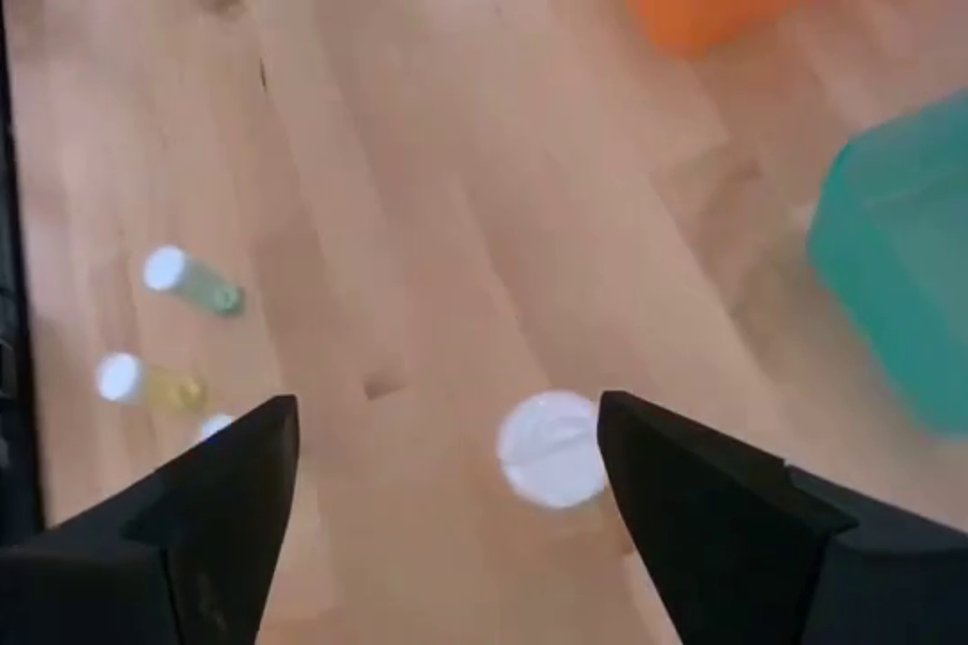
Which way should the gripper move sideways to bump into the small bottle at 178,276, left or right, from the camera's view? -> left
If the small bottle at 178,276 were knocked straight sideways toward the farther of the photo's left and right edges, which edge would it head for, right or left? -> right
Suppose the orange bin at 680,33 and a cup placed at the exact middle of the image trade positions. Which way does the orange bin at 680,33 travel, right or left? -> left
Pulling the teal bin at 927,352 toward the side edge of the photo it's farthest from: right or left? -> left
